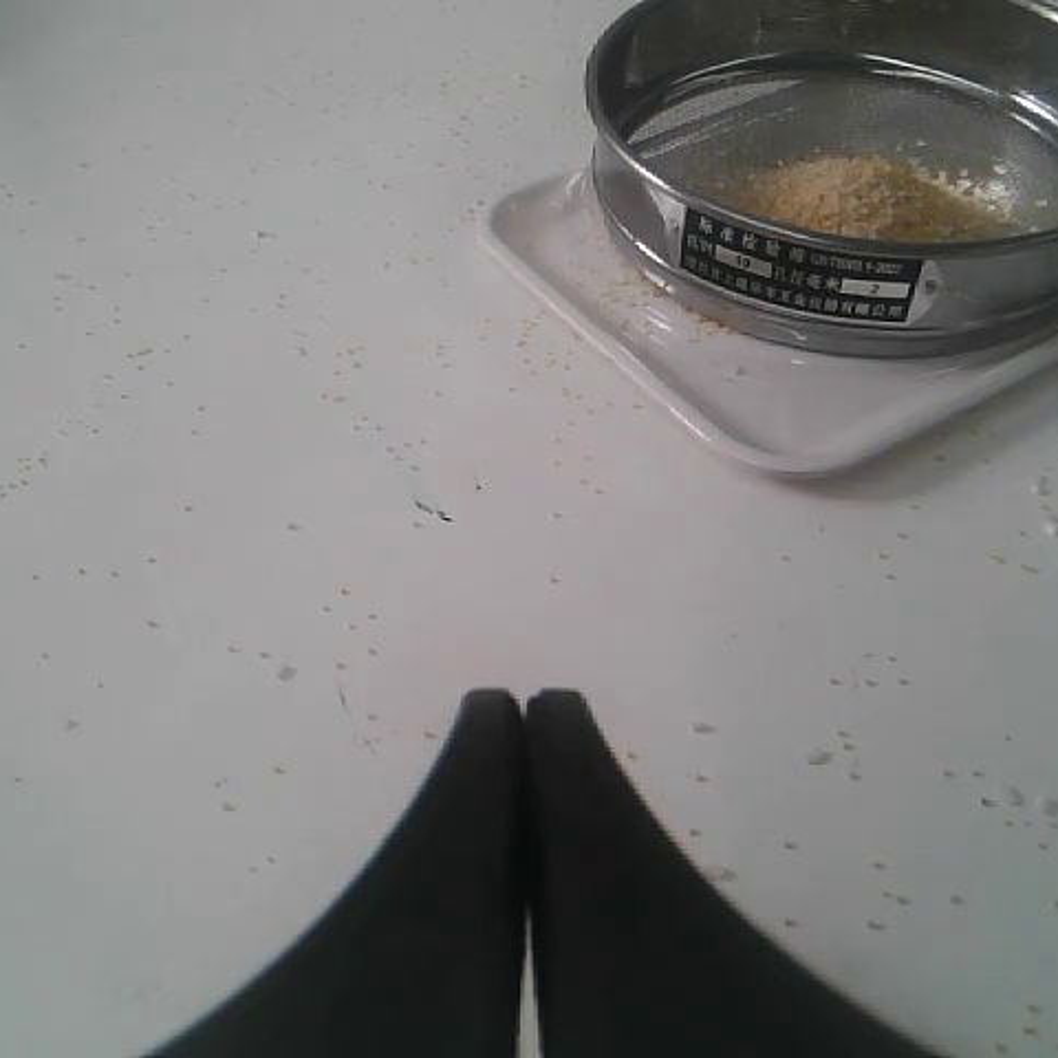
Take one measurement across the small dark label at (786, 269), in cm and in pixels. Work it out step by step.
Actual span ≈ 7.4 cm
Edge pixels: (681, 246), (913, 298)
Span in pixels = √((913 − 681)² + (298 − 246)²) = 238 px
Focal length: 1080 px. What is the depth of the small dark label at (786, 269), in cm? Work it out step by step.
Distance = focal length × actual span / span in pixels = 1080 × 7.4 / 238 = 33.6 cm
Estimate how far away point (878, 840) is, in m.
0.24
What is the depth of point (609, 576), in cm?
29.8
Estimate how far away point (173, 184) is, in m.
0.46
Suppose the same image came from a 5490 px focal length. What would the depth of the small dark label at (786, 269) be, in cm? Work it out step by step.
Distance = focal length × actual span / span in pixels = 5490 × 7.4 / 238 = 170.7 cm
